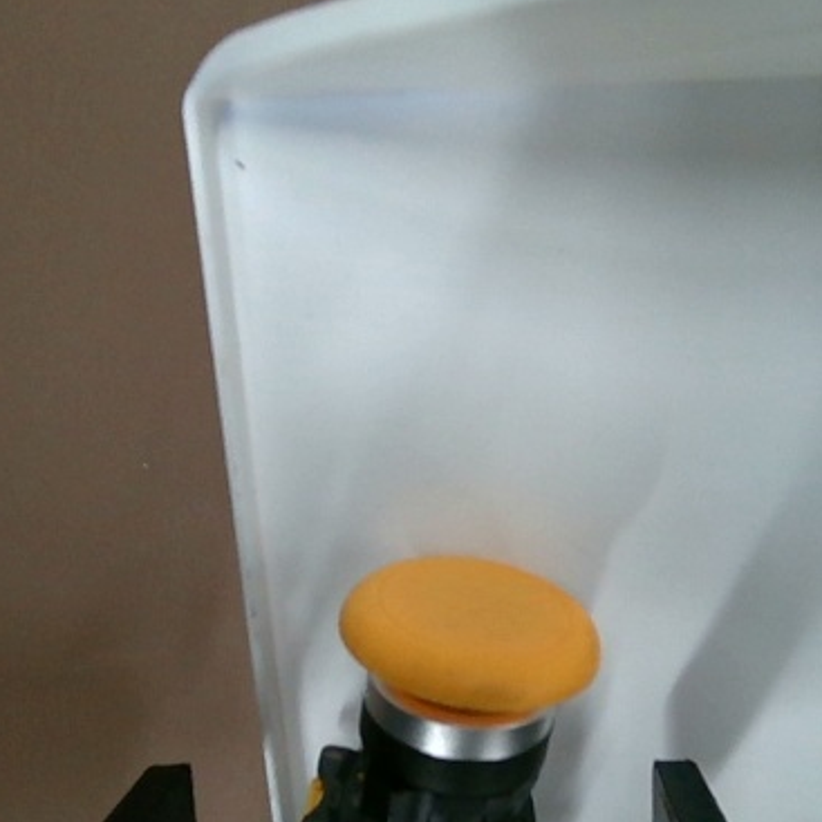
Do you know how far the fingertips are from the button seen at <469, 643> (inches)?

2.2 inches.

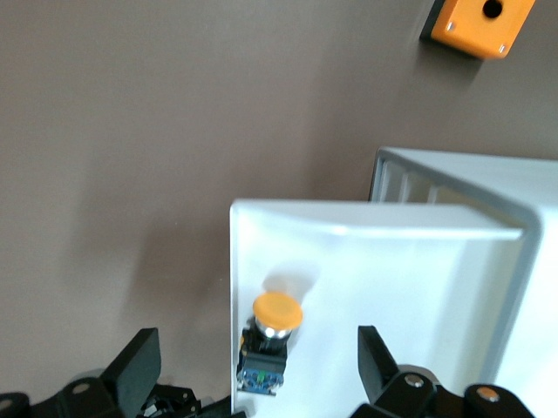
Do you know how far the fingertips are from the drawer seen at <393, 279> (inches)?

4.7 inches.

